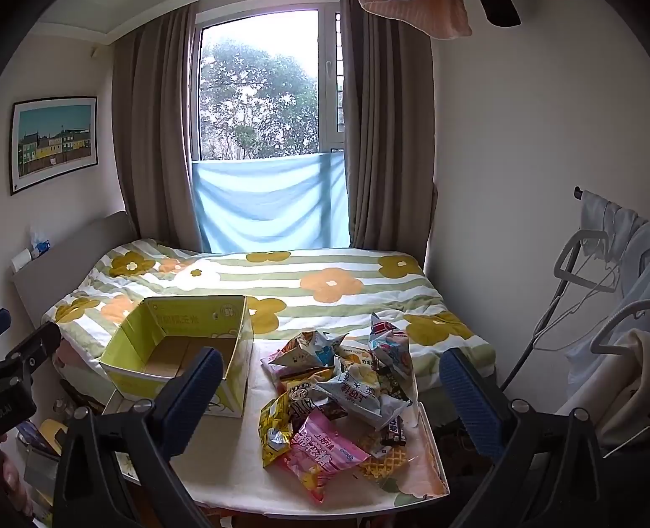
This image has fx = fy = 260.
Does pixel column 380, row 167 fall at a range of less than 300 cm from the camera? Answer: Yes
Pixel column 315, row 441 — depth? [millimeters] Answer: Around 312 mm
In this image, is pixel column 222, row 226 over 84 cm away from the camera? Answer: Yes
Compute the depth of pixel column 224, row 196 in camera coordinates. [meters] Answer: Around 1.651 m
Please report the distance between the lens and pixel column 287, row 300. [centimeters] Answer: Around 111.7 cm
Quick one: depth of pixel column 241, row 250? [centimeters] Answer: Around 178.5 cm
